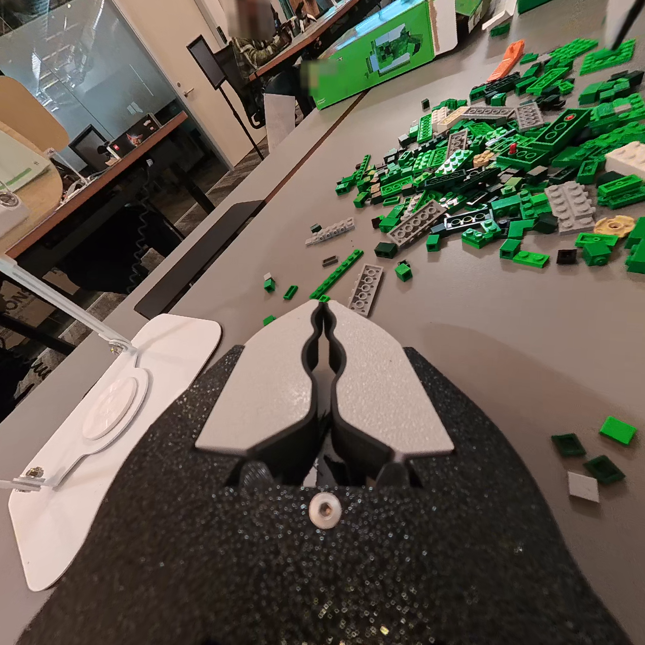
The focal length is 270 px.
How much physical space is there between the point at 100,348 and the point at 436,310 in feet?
1.476

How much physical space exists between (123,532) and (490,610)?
6.2cm

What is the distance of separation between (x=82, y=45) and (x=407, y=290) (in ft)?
14.012

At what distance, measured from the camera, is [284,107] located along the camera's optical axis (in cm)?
239.1

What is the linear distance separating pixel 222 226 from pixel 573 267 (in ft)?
1.517

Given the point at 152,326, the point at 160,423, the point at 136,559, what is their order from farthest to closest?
1. the point at 152,326
2. the point at 160,423
3. the point at 136,559

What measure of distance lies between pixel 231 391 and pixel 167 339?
272 millimetres

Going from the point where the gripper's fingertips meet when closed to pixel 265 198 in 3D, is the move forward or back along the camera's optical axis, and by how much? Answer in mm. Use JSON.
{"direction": "forward", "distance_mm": 306}

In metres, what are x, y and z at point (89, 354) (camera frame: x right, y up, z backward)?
(-0.338, -0.047, -0.393)

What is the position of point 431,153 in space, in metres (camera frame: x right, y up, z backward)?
(0.113, 0.176, -0.282)

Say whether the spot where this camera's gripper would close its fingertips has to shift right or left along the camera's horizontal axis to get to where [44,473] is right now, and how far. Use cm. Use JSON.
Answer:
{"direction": "left", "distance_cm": 26.2}

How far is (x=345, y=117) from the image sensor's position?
50.9 centimetres

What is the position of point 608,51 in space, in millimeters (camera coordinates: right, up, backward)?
(259, 246, -246)

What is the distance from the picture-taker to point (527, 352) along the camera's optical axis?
0.137 meters

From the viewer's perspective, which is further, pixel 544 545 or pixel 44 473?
pixel 44 473

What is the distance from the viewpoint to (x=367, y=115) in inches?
18.14

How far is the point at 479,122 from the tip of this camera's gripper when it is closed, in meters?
0.285

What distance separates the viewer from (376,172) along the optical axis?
0.304 metres

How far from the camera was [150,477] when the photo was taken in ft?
0.190

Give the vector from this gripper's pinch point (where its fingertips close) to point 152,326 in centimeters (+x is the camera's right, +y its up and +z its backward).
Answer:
(-21.6, -1.4, -19.9)

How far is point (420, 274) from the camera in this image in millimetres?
200

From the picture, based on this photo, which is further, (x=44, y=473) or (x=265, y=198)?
(x=265, y=198)

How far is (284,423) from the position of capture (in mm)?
69

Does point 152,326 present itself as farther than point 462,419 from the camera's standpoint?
Yes

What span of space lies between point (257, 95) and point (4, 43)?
208.8 cm

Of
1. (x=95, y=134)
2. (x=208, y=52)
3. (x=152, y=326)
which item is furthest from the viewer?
(x=208, y=52)

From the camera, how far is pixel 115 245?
1395 millimetres
